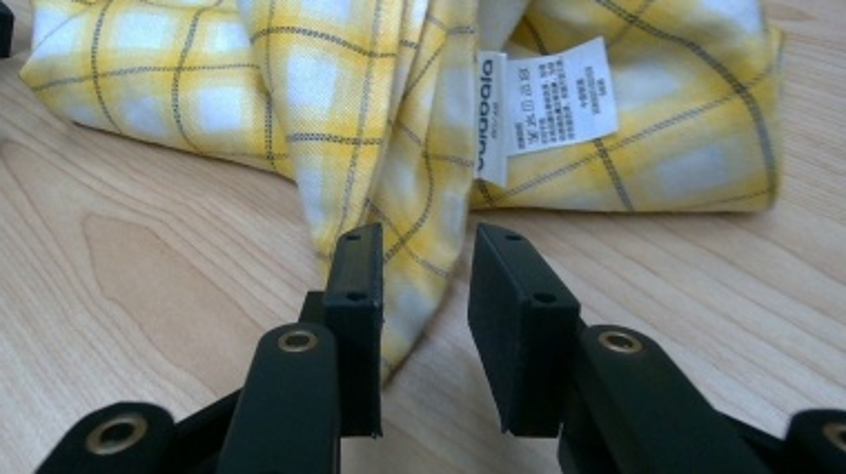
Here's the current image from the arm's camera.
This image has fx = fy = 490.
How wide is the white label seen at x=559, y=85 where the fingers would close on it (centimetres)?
2.6 cm.
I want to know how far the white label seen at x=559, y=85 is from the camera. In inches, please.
5.0 in.
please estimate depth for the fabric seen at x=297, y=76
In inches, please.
4.7 in.
